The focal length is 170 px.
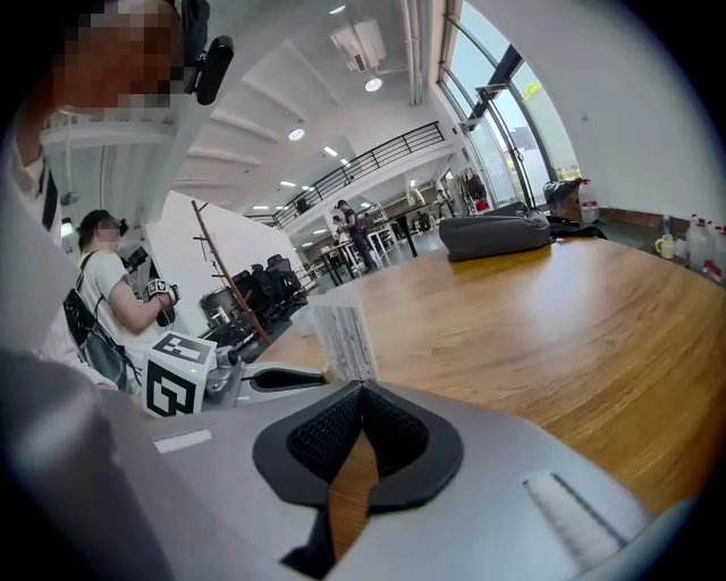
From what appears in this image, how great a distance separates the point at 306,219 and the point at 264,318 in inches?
167.09

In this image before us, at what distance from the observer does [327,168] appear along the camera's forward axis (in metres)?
5.289

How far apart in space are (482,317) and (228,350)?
0.345 m

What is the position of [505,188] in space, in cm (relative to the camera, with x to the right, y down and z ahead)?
(331.8, -248.9, 292.4)

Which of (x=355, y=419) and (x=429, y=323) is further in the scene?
(x=429, y=323)

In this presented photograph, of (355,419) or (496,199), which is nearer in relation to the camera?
(355,419)

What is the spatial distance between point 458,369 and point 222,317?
210.1cm

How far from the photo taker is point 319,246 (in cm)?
603.0

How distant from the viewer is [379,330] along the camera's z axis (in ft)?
1.102

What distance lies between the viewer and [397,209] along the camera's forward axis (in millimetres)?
5866

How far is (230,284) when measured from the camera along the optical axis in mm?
956

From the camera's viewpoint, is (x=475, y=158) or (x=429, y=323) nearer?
(x=429, y=323)

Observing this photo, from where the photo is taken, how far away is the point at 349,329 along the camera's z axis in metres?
0.120

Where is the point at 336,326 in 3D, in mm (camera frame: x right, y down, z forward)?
(-21, 25, 135)

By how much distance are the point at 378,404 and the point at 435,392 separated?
115mm

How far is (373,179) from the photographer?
5206 millimetres

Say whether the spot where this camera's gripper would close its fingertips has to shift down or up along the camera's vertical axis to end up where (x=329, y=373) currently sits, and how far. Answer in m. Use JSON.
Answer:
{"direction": "down", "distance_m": 0.034}

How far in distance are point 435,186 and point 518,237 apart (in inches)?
292.08

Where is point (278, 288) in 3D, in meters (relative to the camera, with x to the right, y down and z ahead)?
(-1.615, -0.128, 3.076)

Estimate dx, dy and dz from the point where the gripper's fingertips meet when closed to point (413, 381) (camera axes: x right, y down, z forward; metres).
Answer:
(0.068, 0.051, 0.083)

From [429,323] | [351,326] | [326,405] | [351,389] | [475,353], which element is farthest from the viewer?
[429,323]

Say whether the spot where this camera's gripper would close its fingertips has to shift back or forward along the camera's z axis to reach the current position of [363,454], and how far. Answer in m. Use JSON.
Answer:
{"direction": "forward", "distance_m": 0.024}

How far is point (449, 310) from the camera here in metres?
0.291

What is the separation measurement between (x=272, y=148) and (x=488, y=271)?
6.957 m

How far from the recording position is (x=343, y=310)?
121 millimetres

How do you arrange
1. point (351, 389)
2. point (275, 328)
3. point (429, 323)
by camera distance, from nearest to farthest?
point (351, 389) < point (429, 323) < point (275, 328)

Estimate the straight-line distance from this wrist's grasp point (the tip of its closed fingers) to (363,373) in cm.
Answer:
2.7
